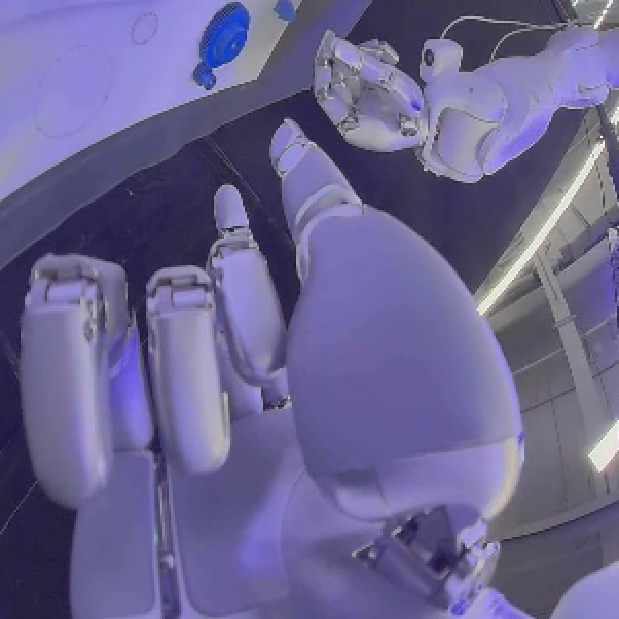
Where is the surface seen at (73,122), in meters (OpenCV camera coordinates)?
(-0.177, -0.101, 0.138)

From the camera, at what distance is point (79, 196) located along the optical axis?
0.683 feet

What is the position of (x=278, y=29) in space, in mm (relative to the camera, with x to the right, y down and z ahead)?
(-44, -308, 300)

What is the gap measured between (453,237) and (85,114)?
1.28 m

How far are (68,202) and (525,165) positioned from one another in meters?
1.51

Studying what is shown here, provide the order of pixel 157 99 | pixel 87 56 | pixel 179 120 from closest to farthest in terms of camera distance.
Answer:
pixel 87 56 → pixel 157 99 → pixel 179 120

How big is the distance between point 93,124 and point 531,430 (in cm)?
330.3

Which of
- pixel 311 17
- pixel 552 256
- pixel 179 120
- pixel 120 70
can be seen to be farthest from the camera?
pixel 552 256

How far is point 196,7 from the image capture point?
157 mm

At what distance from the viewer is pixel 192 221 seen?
0.82m

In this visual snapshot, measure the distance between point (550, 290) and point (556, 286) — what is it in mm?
68

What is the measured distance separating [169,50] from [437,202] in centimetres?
111.8

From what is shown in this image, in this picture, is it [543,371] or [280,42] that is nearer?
[280,42]

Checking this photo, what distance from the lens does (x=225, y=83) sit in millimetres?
305

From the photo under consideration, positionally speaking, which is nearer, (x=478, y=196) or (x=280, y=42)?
(x=280, y=42)

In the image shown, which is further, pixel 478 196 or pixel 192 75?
pixel 478 196

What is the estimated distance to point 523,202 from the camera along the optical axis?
1.04 metres

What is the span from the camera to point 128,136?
217 millimetres

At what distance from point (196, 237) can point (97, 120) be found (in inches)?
27.25

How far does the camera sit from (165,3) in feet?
0.42

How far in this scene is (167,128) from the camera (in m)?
0.27

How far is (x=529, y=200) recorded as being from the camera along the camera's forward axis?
40.89 inches

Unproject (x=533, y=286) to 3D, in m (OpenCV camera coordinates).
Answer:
(2.214, -0.078, 2.226)
